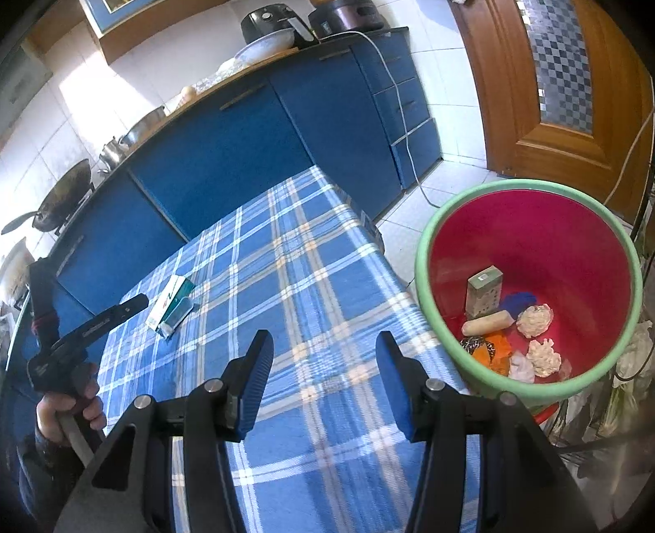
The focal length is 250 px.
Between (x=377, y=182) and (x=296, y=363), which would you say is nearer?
(x=296, y=363)

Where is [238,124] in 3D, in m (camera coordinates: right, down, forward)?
(-0.248, -0.399, 0.601)

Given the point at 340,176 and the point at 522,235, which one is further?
the point at 340,176

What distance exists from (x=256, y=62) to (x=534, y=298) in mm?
938

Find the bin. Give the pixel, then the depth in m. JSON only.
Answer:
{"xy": [533, 246], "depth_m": 0.272}

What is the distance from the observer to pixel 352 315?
192 mm

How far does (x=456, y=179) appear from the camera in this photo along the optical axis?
111.3 centimetres

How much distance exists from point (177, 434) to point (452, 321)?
38.6cm

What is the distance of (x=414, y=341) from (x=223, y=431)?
131mm

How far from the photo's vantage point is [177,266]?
1.350 feet

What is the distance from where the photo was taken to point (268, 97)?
2.013ft

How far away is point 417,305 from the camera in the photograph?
6.93 inches

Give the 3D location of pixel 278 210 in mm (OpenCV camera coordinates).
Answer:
(-73, -83, 366)

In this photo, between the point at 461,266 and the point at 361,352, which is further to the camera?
the point at 461,266

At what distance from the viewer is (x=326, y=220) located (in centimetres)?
29.4

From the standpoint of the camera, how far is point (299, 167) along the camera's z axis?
0.777 meters

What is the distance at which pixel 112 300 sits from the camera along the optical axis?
53.6cm

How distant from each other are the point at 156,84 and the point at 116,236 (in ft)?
2.518
